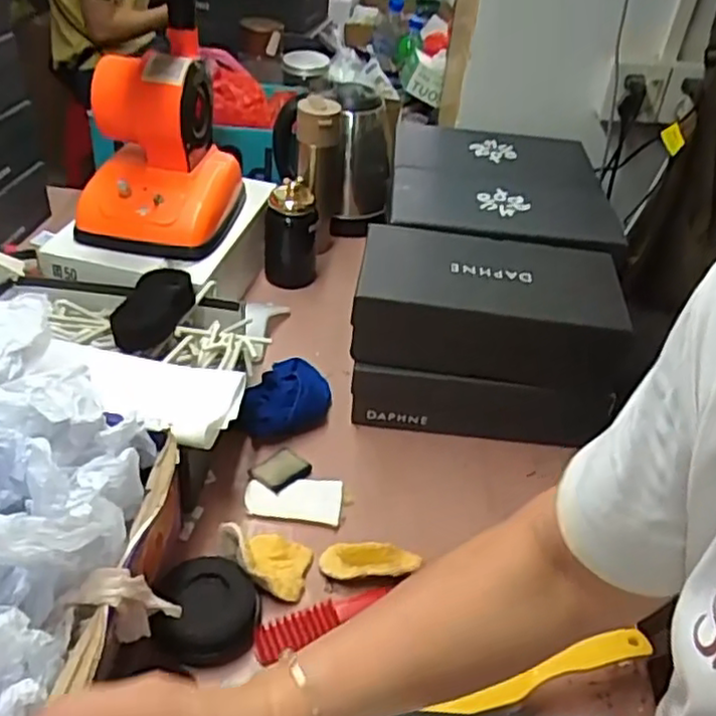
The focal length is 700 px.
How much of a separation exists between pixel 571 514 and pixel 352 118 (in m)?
0.868

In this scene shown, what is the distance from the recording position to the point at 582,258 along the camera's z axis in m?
0.844

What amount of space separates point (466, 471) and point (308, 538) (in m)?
0.202

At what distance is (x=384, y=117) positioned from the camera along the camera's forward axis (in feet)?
3.823

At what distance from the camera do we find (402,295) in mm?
745

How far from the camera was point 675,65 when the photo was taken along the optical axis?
1.058 meters

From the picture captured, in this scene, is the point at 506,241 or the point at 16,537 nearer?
the point at 16,537

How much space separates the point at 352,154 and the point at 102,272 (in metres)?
0.492

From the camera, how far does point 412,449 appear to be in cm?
82.9

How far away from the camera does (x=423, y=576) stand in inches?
17.44

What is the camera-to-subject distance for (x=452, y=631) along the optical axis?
0.422 m

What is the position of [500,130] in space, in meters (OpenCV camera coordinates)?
(0.230, -0.368, 1.135)

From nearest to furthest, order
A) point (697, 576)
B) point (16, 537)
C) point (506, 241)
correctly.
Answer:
point (697, 576) < point (16, 537) < point (506, 241)

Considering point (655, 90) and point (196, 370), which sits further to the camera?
point (655, 90)

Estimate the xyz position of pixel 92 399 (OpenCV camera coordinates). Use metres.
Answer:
(-0.224, 0.035, 0.590)

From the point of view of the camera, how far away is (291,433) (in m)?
0.837

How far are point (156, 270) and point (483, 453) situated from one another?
17.97 inches

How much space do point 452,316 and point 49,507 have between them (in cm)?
42.8

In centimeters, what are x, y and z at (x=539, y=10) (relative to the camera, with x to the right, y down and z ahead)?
(26.7, -51.1, 103.1)

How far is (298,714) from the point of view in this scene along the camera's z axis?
1.324 ft

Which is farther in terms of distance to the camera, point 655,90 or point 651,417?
point 655,90

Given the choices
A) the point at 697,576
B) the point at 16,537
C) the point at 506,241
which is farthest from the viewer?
the point at 506,241

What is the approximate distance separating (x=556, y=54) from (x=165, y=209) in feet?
2.166
